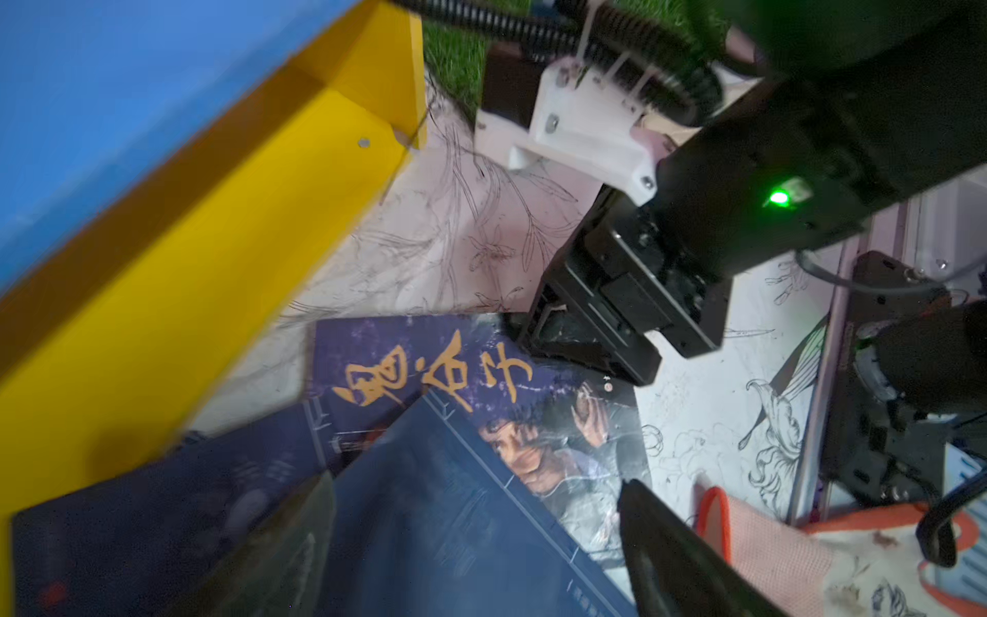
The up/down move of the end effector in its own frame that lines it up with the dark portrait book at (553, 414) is 7.6 cm down.
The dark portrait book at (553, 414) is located 14.2 cm from the end effector's fingertips.
